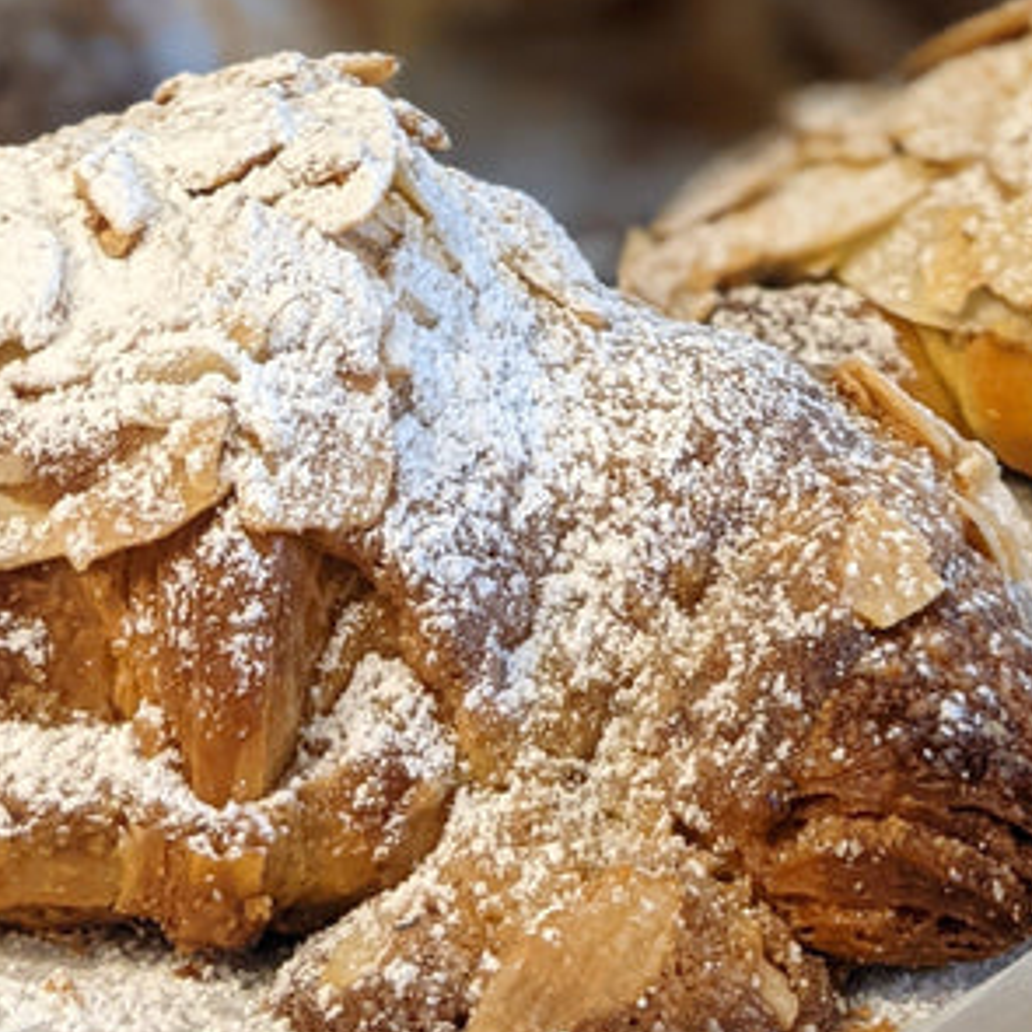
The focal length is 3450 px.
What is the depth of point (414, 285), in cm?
26.5
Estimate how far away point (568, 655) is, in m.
0.259
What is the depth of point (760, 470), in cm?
26.5
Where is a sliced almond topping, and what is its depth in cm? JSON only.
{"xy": [774, 232], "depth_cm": 31.1}
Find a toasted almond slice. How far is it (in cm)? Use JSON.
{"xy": [99, 505], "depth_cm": 25.1}
